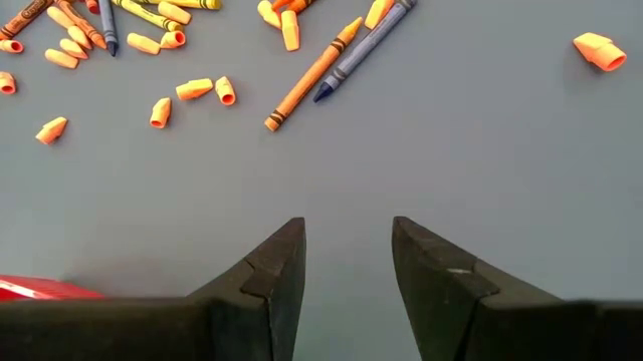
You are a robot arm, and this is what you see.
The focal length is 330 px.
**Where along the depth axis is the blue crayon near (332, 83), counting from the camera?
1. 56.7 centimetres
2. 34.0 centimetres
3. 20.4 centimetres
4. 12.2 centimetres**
3. 20.4 centimetres

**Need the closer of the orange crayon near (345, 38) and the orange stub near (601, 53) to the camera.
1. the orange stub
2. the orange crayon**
1. the orange stub

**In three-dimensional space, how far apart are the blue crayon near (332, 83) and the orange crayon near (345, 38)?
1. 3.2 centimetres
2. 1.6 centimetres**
1. 3.2 centimetres

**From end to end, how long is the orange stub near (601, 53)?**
2.4 centimetres.

